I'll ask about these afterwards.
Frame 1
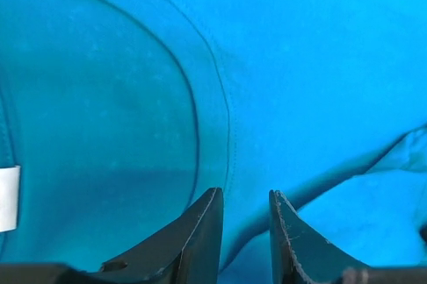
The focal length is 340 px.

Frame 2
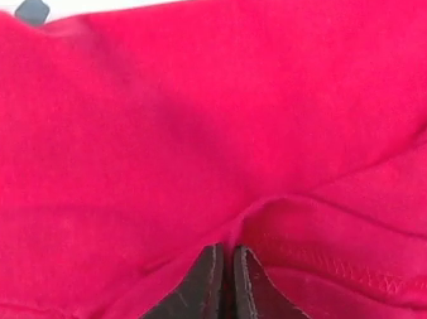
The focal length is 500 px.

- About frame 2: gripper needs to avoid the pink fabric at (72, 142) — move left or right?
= right
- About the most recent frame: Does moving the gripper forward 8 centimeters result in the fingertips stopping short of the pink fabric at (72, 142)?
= no
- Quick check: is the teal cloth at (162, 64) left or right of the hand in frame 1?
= left
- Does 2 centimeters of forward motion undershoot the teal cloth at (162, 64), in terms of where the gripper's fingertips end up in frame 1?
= yes
